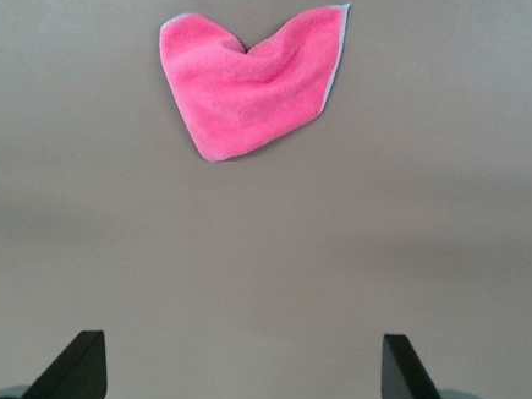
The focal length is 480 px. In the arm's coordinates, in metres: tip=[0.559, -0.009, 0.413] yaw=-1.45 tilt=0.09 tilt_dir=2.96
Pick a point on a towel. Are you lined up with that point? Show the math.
Towel: at (240, 97)
Going straight down, the gripper lands at: (275, 153)
Gap right in the picture ≈ -0.038 m
Gap up in the picture ≈ 0.068 m
Picture right, in the arm's axes = (cos(yaw), sin(yaw)) = (cos(-1.45), sin(-1.45)) = (0.121, -0.993)
Picture up, in the arm's axes = (-sin(yaw), cos(yaw)) = (0.993, 0.121)
Move = gap right × picture right + gap up × picture up = -0.038 × (0.121, -0.993) + 0.068 × (0.993, 0.121) = (0.063, 0.046) m
Target = tip + move = (0.559, -0.009) + (0.063, 0.046) = (0.622, 0.037) m
Distance to move = √(0.063² + 0.046²) = 0.078 m
Lined up (within 0.02 m)? 0.078 ≥ 0.02, so no
